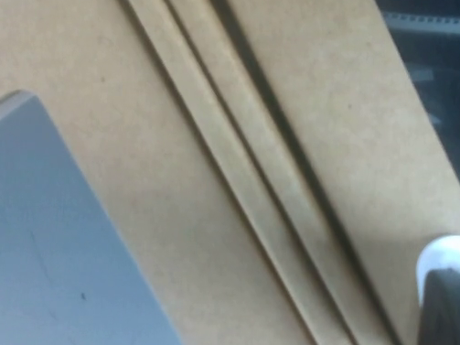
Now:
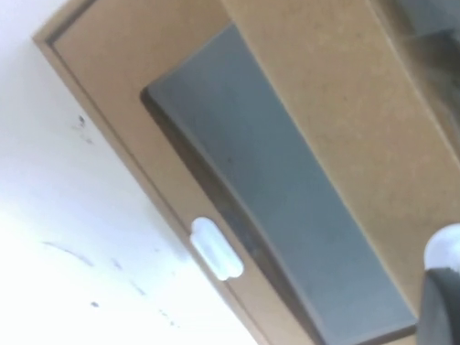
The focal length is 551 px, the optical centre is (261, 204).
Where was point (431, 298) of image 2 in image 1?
on the gripper
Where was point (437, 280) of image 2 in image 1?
on the gripper
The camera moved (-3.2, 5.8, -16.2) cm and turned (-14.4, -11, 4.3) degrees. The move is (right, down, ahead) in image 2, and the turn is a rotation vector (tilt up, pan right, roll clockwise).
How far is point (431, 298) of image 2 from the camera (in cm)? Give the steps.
Match in image 1: it moves with the camera, so can't triangulate
Depth ≈ 11.3 cm
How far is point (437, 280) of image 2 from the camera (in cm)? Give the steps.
Match in image 1: it moves with the camera, so can't triangulate
Depth ≈ 11.0 cm
